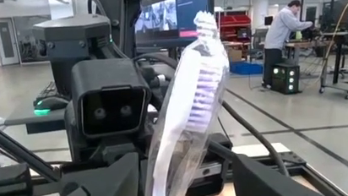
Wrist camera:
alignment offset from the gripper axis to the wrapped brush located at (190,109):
0 cm right and 2 cm up
